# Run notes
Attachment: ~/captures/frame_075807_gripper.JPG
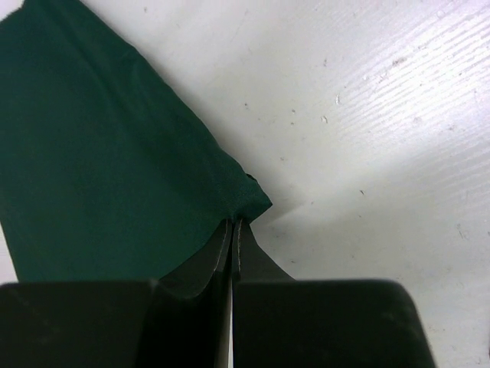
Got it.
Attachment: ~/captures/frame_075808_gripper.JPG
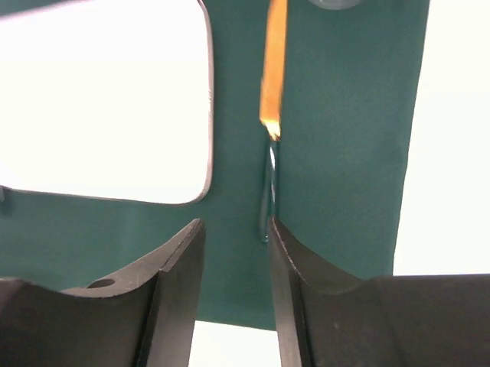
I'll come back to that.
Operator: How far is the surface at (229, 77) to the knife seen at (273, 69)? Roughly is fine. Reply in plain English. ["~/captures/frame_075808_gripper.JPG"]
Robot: Measured point to point, the surface at (229, 77) and the knife seen at (273, 69) are 4 centimeters apart.
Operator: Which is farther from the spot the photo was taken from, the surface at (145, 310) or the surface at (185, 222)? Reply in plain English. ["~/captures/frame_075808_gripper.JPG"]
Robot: Seen from the camera, of the surface at (145, 310) and the surface at (185, 222) the further one is the surface at (185, 222).
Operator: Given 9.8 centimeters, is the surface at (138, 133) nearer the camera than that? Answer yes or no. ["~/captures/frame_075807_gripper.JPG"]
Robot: no
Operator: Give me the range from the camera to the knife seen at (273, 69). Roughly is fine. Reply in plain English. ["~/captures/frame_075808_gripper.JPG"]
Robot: The camera sees the knife seen at (273, 69) at a depth of 24 centimeters.
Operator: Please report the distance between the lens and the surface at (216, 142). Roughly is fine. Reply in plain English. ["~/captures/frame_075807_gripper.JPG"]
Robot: In camera coordinates, the surface at (216, 142) has a depth of 19 centimeters.
